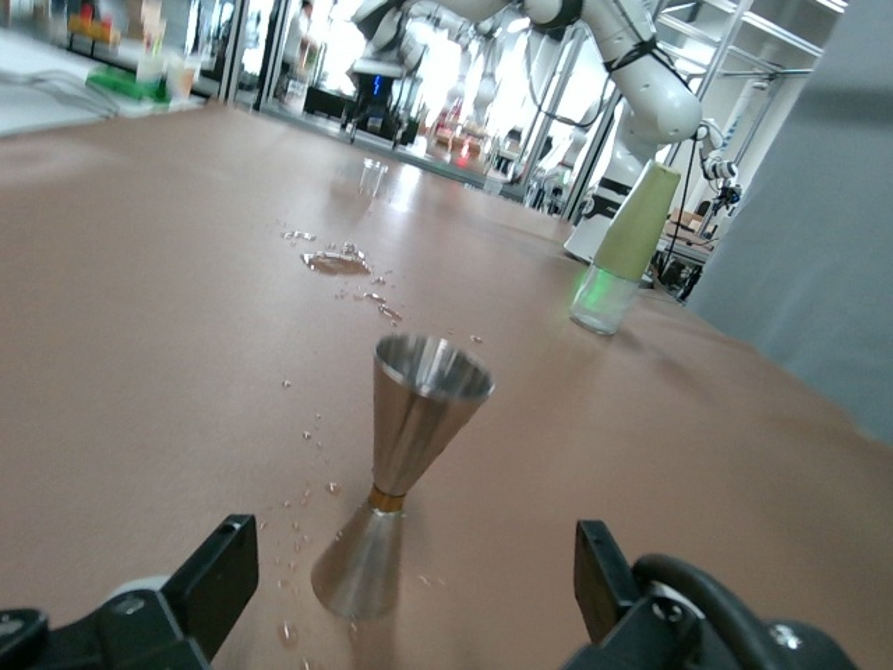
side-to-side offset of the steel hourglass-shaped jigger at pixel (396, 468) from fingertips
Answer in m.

0.010 m to the left

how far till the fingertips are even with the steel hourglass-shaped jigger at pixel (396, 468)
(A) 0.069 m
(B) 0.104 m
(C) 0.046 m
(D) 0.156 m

C

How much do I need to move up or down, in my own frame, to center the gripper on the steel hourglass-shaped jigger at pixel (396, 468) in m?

0.009 m up

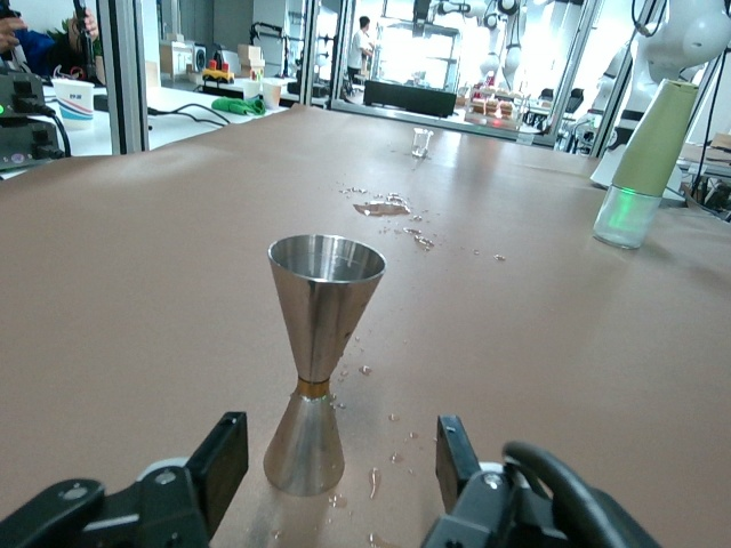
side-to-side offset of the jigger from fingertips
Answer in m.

0.012 m to the left

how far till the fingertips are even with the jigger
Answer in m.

0.020 m

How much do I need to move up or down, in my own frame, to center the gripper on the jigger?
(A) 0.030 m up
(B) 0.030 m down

A

